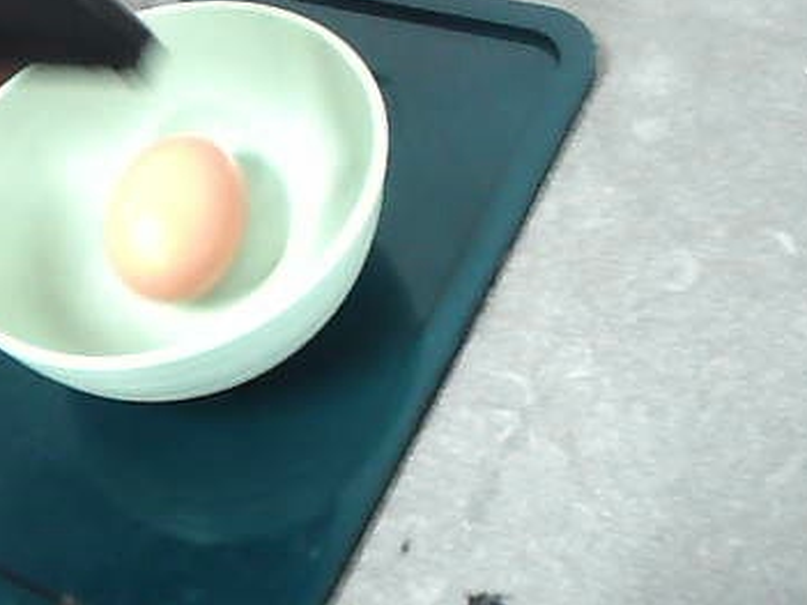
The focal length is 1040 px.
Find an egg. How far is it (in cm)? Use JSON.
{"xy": [175, 208], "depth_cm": 31.1}
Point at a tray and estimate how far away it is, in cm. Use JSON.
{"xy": [201, 523], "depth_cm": 29.9}
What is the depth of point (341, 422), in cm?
30.6
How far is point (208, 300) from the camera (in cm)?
32.8
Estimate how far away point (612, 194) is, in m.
0.331
